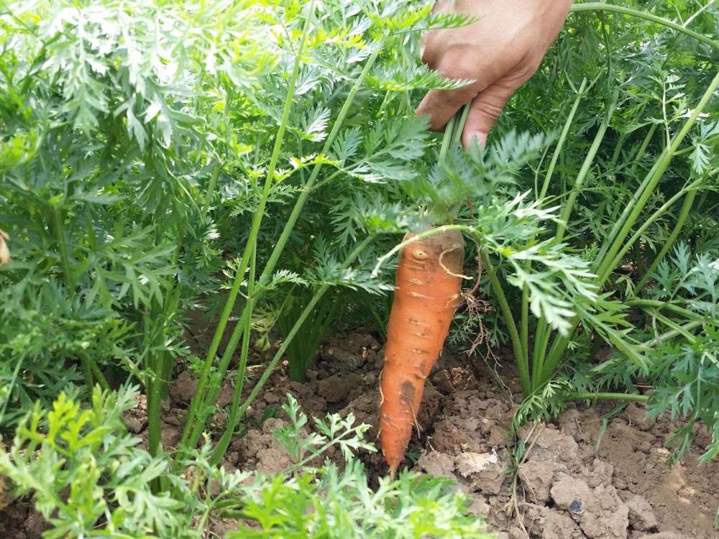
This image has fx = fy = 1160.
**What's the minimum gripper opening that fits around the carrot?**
46 mm

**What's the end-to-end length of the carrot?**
199 mm

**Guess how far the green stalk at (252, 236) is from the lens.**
799 mm

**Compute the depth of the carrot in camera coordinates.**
936 mm

